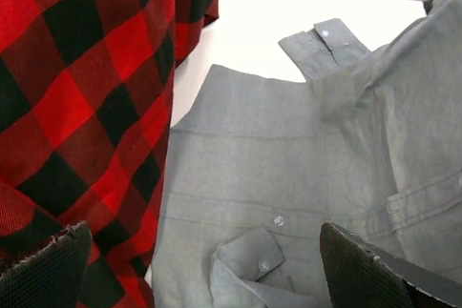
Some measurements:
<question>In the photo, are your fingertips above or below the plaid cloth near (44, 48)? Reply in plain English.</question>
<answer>The fingertips appear below the plaid cloth near (44, 48) in the photo.</answer>
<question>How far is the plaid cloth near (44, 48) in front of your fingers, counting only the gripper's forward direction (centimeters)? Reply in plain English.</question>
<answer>Along the gripper's pointing direction, the plaid cloth lies ahead of the fingertips by 12.0 centimetres.</answer>
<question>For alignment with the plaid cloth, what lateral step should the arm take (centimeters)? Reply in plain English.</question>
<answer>Taken left-right from the claw, the plaid cloth is located 9.6 centimetres left.</answer>
